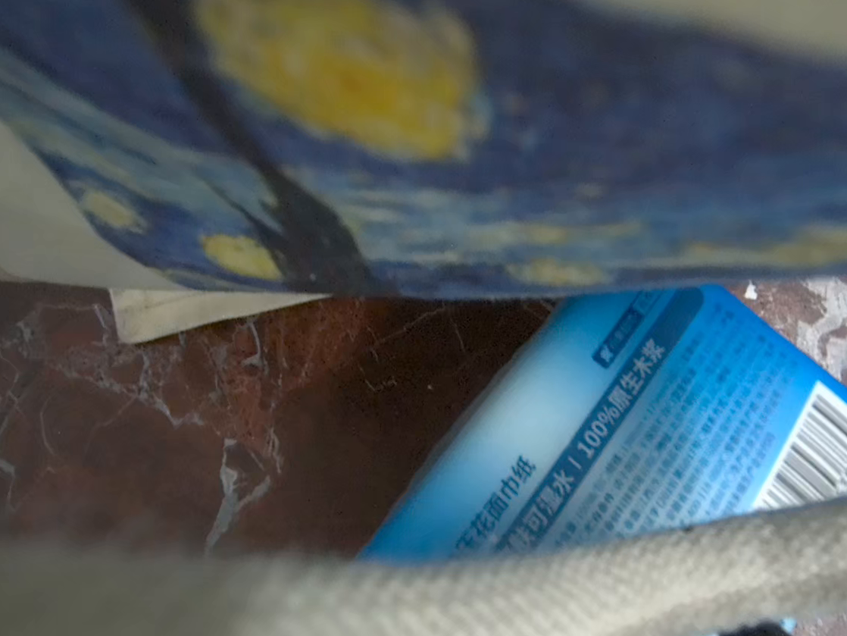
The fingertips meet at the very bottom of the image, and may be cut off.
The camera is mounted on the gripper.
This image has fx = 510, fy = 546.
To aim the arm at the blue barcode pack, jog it 2 inches right and 1 inch up.
